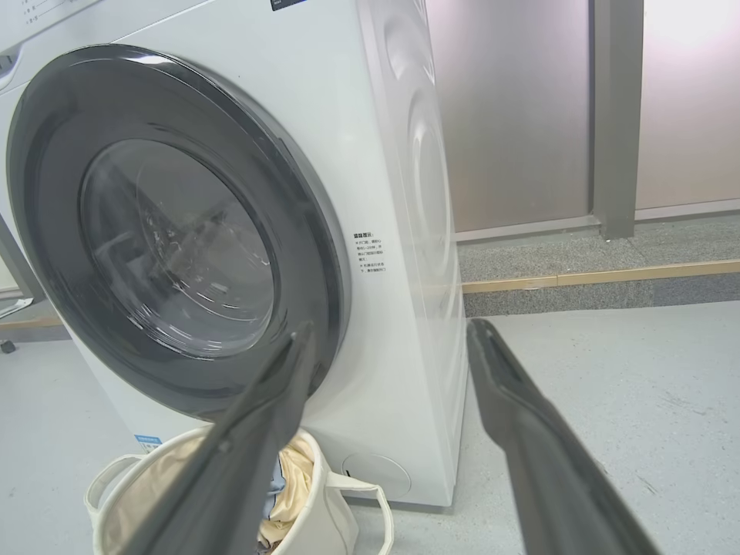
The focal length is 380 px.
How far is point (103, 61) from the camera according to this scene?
406 millimetres

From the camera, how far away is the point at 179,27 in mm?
403

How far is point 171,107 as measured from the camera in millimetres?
408

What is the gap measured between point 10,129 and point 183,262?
266 mm

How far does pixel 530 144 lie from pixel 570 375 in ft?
2.451

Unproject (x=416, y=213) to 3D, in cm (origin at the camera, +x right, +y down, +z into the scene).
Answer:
(6.1, -8.3, 49.4)

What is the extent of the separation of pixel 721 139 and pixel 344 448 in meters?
1.369

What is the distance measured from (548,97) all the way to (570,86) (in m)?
0.068

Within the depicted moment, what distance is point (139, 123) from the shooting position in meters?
0.441

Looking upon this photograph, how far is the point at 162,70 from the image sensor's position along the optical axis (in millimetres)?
387

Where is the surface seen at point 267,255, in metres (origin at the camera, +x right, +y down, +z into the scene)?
(-0.122, -0.026, 0.462)

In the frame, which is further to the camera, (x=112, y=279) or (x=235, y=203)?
(x=112, y=279)

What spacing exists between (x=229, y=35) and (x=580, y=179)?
3.867ft

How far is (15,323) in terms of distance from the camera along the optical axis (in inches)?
71.87

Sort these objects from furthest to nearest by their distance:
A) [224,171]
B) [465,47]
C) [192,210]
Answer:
[465,47], [192,210], [224,171]

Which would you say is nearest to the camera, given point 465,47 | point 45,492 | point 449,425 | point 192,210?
point 192,210

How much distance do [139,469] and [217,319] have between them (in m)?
0.245

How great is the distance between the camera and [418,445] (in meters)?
0.549

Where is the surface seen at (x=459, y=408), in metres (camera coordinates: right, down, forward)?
(0.181, 0.266, 0.758)

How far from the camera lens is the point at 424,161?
0.573m

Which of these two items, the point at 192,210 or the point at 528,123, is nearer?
the point at 192,210

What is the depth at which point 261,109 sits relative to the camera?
405 mm

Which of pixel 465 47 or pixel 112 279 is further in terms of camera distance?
pixel 465 47
